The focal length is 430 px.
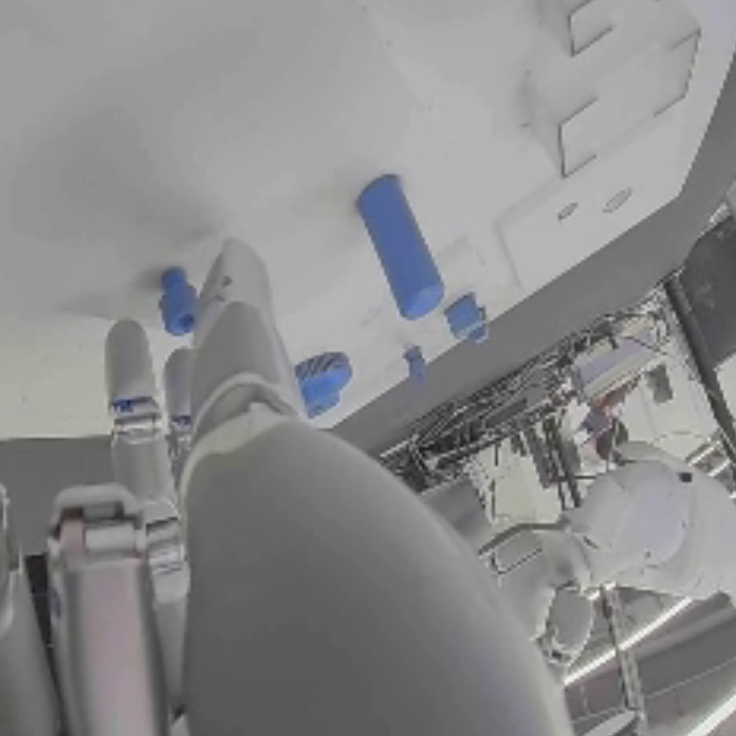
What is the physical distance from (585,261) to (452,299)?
175 millimetres

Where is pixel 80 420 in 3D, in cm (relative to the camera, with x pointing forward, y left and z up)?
(19.2, 15.1, -1.9)

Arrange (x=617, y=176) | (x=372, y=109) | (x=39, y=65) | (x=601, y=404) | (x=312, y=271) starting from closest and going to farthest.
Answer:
(x=39, y=65), (x=372, y=109), (x=312, y=271), (x=617, y=176), (x=601, y=404)

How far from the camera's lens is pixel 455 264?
244 millimetres

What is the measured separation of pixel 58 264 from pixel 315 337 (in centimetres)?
15.9

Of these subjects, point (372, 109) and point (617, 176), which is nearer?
point (372, 109)

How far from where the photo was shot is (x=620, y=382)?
3.225 feet

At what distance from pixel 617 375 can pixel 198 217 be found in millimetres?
1067

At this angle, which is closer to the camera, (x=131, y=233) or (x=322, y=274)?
(x=131, y=233)

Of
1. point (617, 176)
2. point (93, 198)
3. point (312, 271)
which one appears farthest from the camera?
point (617, 176)

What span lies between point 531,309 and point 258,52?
0.386 metres

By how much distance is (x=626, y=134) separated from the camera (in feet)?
0.640

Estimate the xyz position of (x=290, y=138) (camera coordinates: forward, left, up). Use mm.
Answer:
(120, 22, 55)

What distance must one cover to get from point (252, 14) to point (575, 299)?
48.1cm

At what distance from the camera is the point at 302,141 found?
0.406 feet

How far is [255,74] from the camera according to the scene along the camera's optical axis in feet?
0.323

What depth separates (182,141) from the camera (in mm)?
102

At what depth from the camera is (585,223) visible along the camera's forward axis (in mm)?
273

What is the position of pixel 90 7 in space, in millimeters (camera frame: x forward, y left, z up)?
(64, 52, 61)

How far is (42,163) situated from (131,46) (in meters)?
0.032

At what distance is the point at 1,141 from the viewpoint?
69mm

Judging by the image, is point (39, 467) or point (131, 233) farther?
point (39, 467)

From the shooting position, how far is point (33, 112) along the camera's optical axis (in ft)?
0.233
